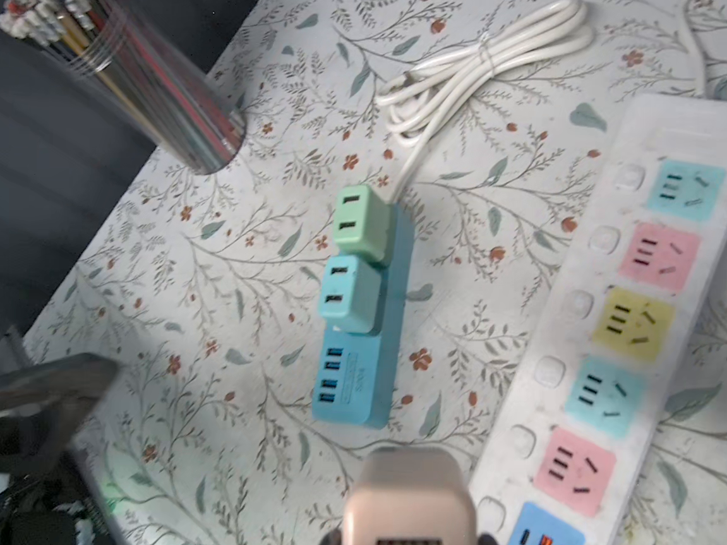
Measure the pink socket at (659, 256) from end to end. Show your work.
Actual span ≈ 3.4 cm
Edge pixels: (651, 284), (669, 228)
Apparent span = √((669 − 651)² + (284 − 228)²) = 59 px
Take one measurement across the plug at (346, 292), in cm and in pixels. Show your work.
Actual span ≈ 3.9 cm
Edge pixels: (321, 289), (379, 298)
Apparent span = √((379 − 321)² + (298 − 289)²) = 59 px
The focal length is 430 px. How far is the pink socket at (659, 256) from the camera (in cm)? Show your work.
Depth = focal length × actual span / apparent span = 430 × 3.4 / 59 = 24.8 cm
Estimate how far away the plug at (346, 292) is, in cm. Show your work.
Depth = focal length × actual span / apparent span = 430 × 3.9 / 59 = 28.4 cm
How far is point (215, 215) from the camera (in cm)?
45.5
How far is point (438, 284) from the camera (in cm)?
33.0
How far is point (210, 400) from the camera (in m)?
0.383
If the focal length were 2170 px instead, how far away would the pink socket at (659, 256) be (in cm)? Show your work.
Depth = focal length × actual span / apparent span = 2170 × 3.4 / 59 = 125.1 cm
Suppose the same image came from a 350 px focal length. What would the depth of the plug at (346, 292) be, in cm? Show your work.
Depth = focal length × actual span / apparent span = 350 × 3.9 / 59 = 23.1 cm
